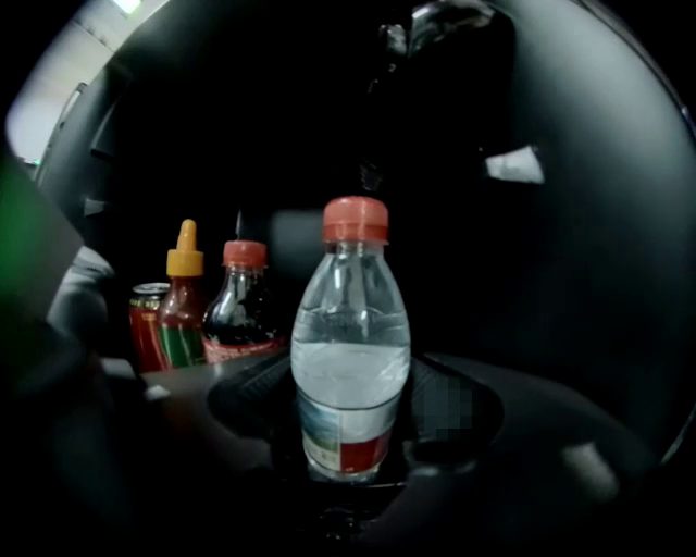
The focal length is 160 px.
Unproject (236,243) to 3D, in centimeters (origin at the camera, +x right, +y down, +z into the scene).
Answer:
(-7.2, -1.9, 9.2)

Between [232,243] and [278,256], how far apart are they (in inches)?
8.42

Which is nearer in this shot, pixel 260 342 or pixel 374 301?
pixel 374 301

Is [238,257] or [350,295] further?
[238,257]

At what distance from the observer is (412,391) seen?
0.218 feet

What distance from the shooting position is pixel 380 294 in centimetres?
7.2

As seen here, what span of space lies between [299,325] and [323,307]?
0.017m

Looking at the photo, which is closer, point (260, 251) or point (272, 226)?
point (260, 251)

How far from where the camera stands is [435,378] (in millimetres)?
61

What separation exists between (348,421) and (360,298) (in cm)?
6.2

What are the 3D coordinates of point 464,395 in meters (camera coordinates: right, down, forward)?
(0.042, 0.045, 0.044)

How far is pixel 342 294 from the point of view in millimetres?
71

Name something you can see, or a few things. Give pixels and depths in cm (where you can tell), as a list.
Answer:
- cola bottle [240,316]: 9.2 cm
- sauce bottle [183,310]
- red can [145,318]
- water bottle [350,359]

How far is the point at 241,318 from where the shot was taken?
0.300 feet

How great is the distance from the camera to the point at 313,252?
293 millimetres

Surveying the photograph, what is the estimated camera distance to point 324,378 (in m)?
0.066

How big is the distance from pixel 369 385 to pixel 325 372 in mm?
20

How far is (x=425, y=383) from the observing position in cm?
6.3
